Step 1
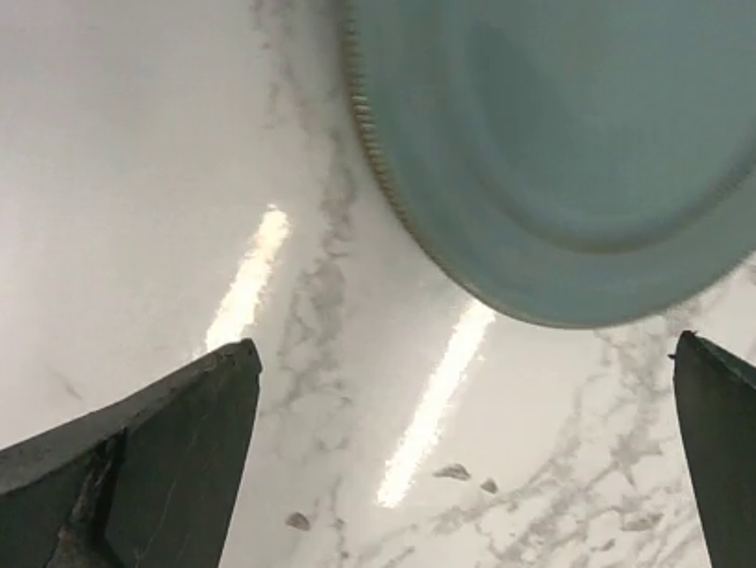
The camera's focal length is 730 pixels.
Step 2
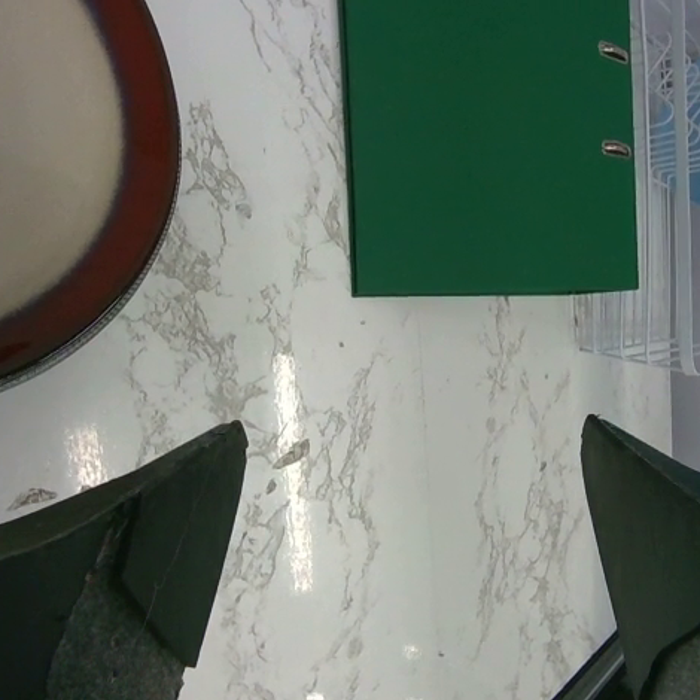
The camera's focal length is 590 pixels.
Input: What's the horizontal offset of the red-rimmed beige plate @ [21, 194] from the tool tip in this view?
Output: Left by 13.9 cm.
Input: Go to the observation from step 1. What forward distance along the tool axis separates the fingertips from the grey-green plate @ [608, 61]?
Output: 12.9 cm.
